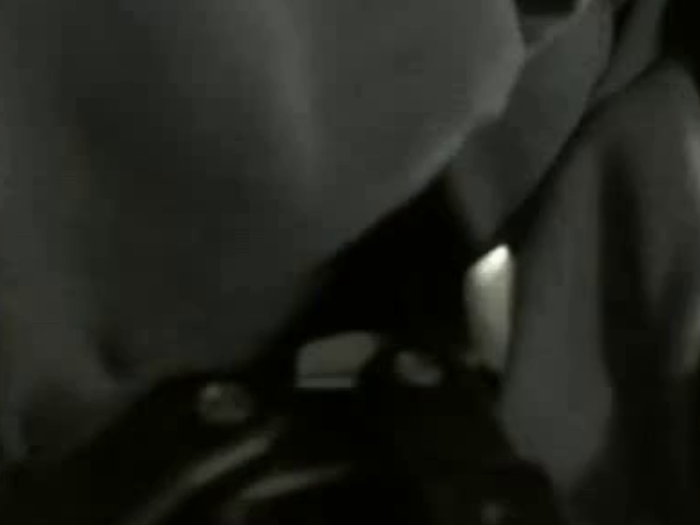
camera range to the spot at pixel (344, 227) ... 12.4 cm.
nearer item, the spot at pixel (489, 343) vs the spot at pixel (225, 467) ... The spot at pixel (225, 467).
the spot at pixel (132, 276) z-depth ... 12.3 cm.
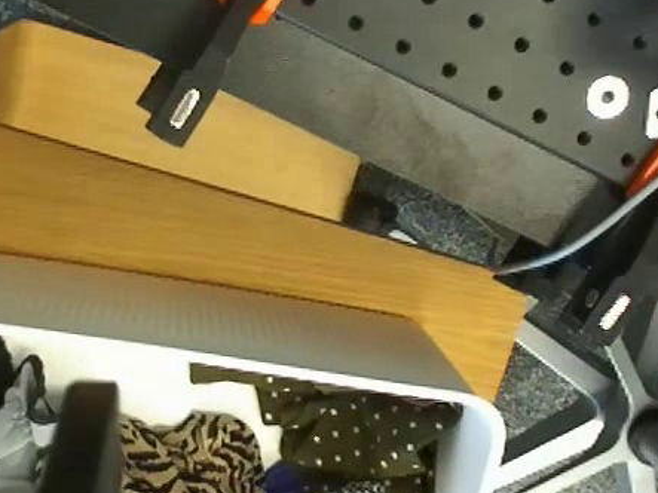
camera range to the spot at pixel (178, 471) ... 71.7 cm.
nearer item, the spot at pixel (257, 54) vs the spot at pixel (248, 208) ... The spot at pixel (257, 54).
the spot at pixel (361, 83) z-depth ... 54.4 cm.
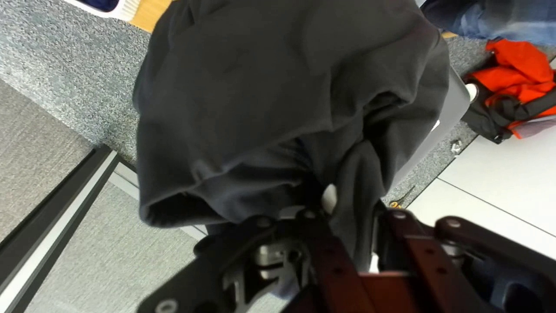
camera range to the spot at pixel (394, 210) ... 13.2 cm.
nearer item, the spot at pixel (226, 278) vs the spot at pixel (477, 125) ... The spot at pixel (226, 278).
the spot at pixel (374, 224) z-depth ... 13.8 cm.
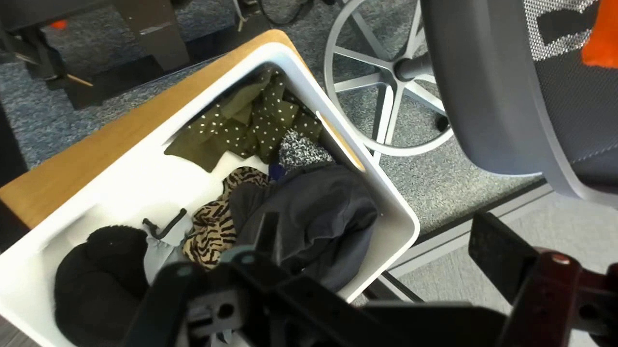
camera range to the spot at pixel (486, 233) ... 14.6 cm.
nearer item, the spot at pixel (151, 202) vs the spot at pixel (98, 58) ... The spot at pixel (151, 202).
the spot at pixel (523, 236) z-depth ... 155.8 cm.
